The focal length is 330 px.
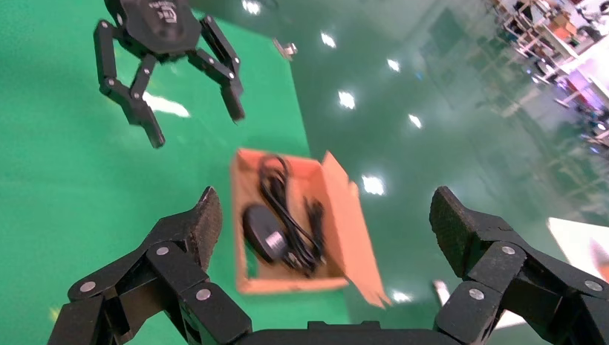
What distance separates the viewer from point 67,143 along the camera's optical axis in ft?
1.625

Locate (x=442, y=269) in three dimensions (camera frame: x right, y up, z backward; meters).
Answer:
(0.337, -0.237, -0.787)

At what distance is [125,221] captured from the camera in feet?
1.564

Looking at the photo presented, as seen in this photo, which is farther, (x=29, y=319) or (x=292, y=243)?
(x=292, y=243)

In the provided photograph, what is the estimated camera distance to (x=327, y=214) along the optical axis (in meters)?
0.661

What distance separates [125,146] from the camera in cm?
54.0

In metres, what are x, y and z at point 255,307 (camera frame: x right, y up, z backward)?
(-0.075, -0.209, -0.498)

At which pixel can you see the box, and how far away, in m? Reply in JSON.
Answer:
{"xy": [242, 180], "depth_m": 0.618}

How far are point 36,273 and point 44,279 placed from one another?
0.011m

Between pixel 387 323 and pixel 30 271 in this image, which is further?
pixel 387 323

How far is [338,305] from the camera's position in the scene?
1.885ft

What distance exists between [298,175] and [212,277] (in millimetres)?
281

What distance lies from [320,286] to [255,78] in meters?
0.528

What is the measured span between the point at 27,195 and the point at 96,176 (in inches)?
3.37

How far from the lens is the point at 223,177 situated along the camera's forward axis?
1.986ft

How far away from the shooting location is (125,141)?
544 mm

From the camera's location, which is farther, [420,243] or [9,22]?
[420,243]

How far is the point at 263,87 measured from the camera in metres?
0.811
